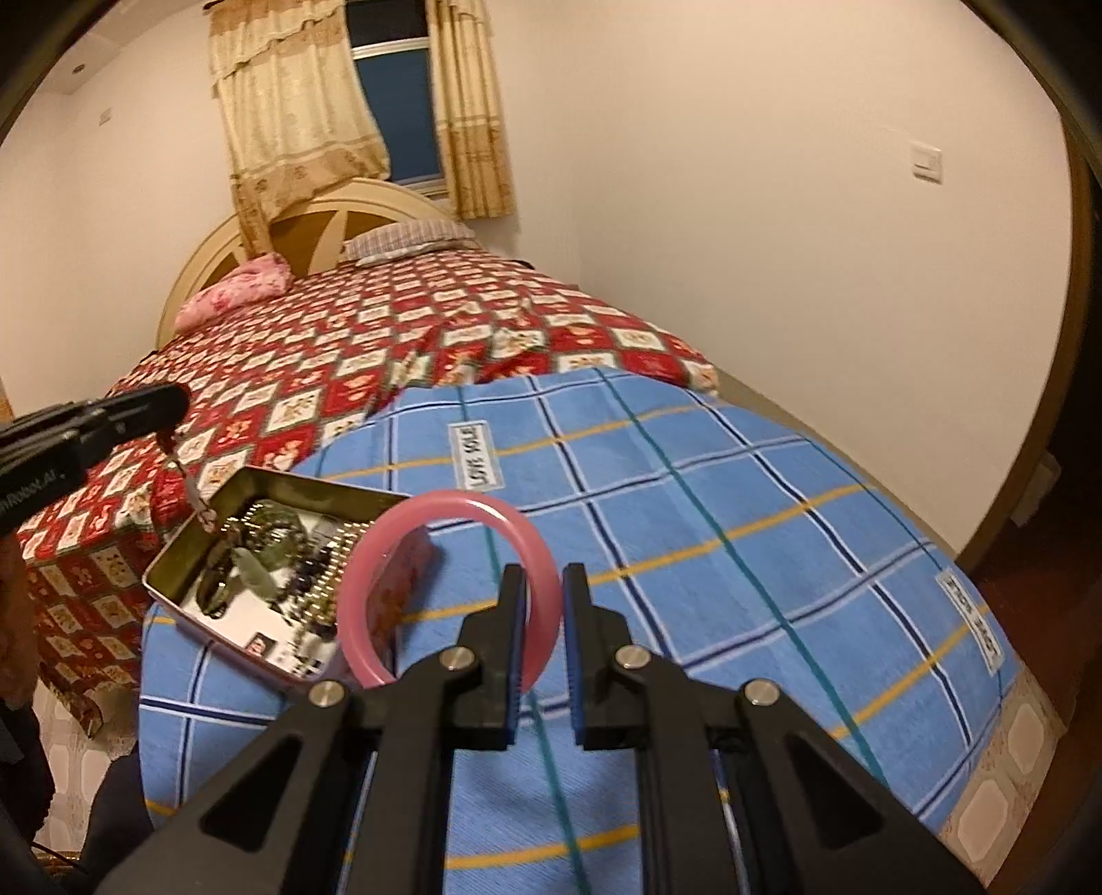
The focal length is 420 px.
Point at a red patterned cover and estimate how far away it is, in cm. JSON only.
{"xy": [284, 374], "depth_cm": 62.7}
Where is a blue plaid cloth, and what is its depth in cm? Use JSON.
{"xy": [744, 551], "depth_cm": 25.9}
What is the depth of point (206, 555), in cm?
27.4
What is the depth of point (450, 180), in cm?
180.3
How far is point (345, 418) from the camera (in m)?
0.483
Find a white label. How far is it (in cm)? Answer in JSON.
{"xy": [472, 445], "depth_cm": 38.9}
